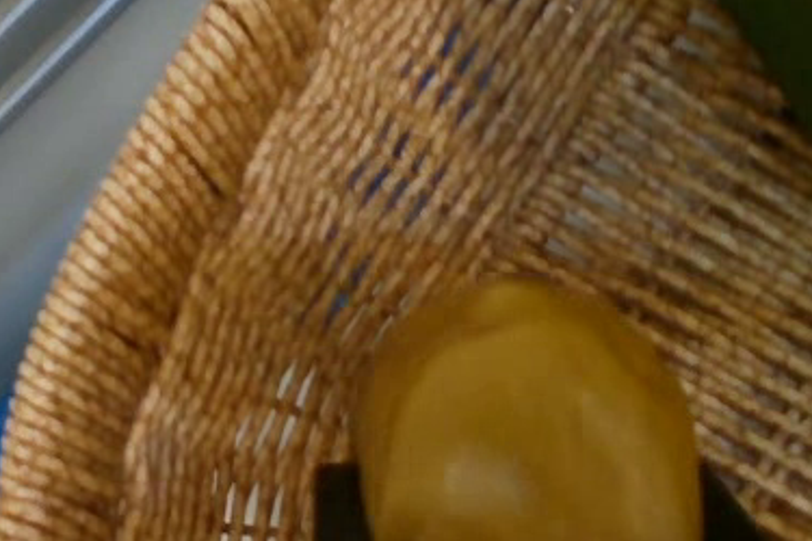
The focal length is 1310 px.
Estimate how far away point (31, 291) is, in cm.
46.1
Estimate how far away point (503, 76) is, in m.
0.239
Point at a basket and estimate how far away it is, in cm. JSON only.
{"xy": [460, 68], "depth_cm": 23.4}
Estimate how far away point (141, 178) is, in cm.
19.1
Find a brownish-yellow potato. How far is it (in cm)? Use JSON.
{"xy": [522, 431], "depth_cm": 15.1}
